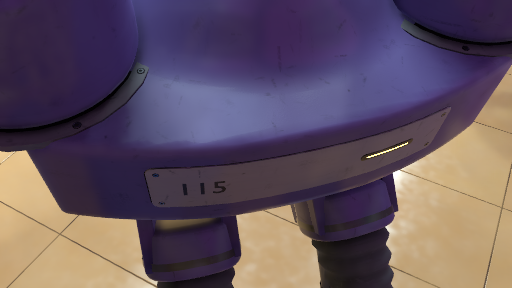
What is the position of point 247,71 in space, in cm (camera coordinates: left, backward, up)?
(0.6, -34.2, 5.2)

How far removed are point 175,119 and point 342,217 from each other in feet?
0.841

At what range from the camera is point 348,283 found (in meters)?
0.533

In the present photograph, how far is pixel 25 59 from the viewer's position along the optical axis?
0.263 m

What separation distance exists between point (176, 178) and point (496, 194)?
1192mm

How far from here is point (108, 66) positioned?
30.7 centimetres

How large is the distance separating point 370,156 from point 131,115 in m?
0.179

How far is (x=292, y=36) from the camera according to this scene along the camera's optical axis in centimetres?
34.6

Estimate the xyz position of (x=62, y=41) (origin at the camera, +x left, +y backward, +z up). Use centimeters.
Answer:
(10.8, -26.8, 5.7)

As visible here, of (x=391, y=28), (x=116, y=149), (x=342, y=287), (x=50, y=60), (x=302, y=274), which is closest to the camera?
(x=50, y=60)

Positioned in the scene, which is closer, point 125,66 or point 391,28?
point 125,66

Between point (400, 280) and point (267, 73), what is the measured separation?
0.908 meters

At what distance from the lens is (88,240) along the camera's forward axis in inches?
46.41

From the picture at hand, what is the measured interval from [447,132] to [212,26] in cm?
22.3

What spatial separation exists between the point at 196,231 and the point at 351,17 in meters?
0.251

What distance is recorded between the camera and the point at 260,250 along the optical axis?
1.162 meters

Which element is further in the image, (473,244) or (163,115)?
(473,244)

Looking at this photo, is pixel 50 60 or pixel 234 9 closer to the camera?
pixel 50 60

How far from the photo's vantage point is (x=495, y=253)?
3.807 feet

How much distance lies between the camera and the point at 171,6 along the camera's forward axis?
344 mm

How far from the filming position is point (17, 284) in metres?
1.095

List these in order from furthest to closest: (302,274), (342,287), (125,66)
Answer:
1. (302,274)
2. (342,287)
3. (125,66)

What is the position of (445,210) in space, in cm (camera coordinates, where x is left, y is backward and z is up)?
(-49.4, -125.0, -17.3)
